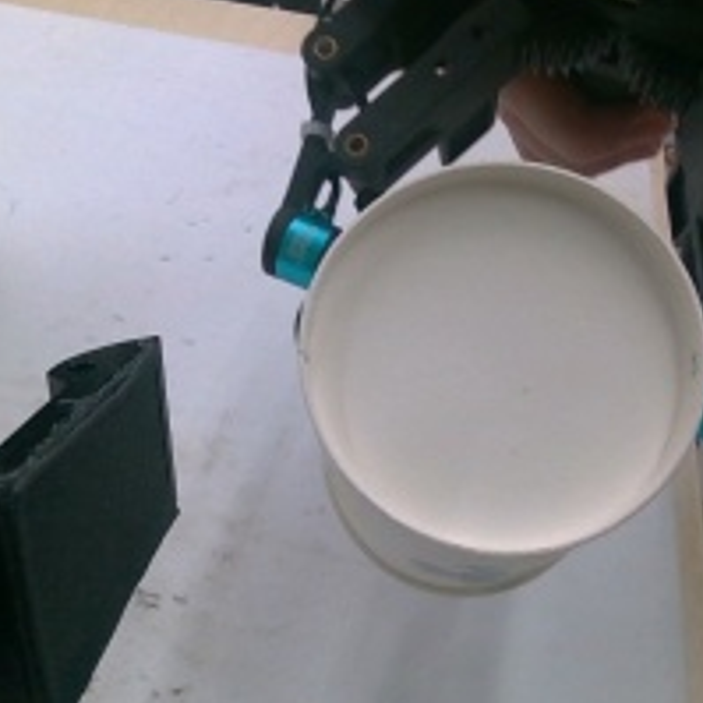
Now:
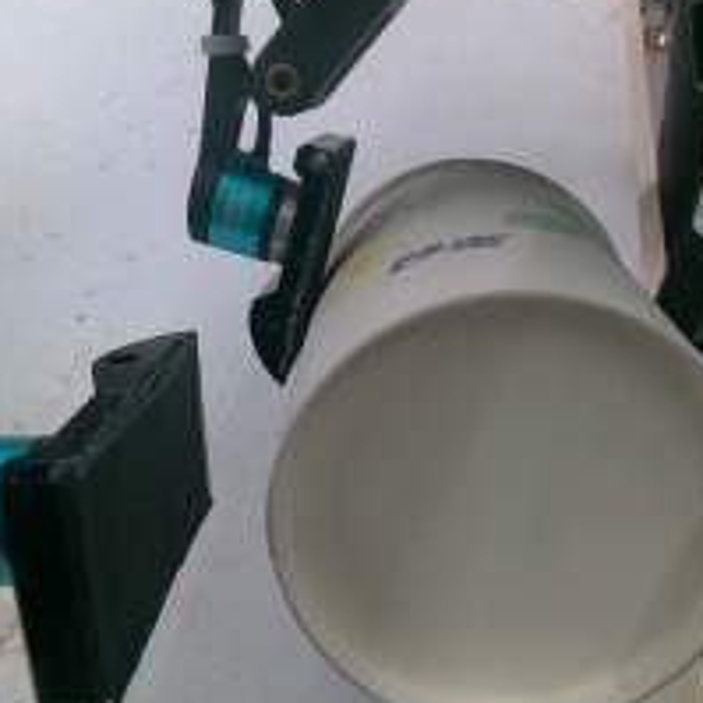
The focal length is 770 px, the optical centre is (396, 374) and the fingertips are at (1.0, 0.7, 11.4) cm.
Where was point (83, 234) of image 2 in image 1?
[145, 319]
